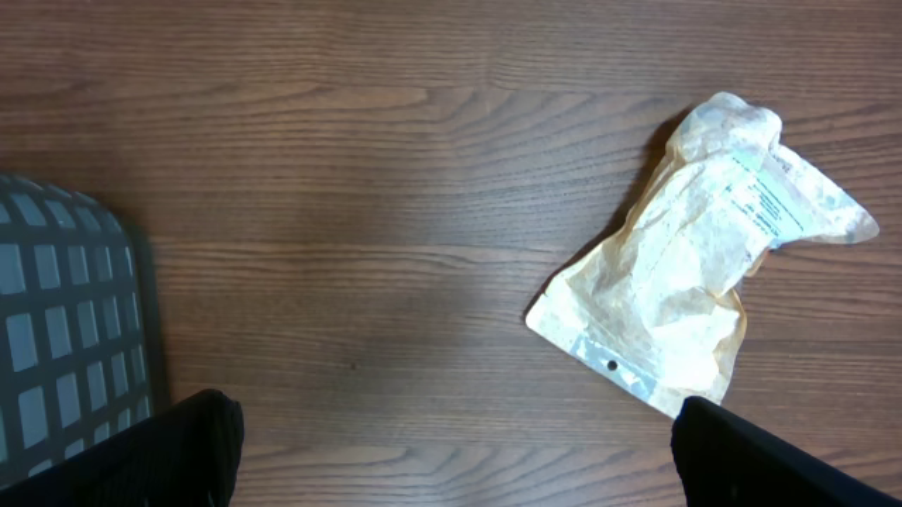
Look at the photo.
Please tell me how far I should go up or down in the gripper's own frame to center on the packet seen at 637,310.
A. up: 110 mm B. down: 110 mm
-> B
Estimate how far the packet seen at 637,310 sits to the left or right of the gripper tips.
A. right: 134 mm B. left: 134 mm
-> A
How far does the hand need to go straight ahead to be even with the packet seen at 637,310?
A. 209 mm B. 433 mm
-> A
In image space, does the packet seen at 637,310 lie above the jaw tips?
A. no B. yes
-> B
